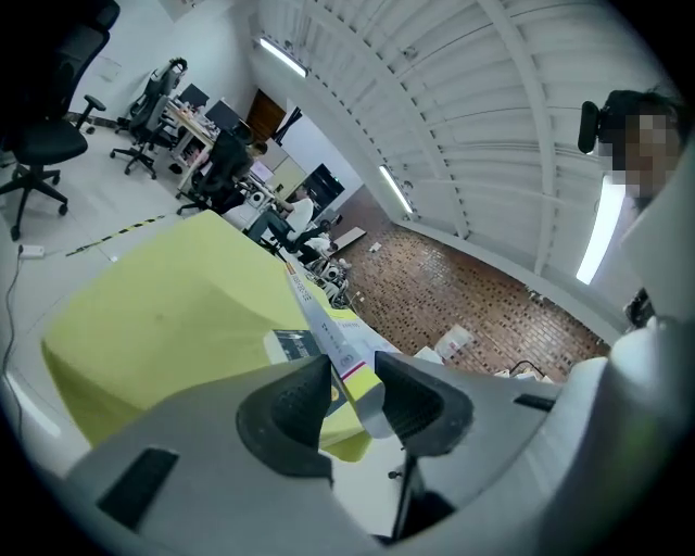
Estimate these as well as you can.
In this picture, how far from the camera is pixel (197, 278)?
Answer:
0.26 metres.
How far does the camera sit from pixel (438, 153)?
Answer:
1.92 metres.
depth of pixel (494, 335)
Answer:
1.68 metres.
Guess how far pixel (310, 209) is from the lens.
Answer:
2.34 metres.
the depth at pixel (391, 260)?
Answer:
3.84 metres.
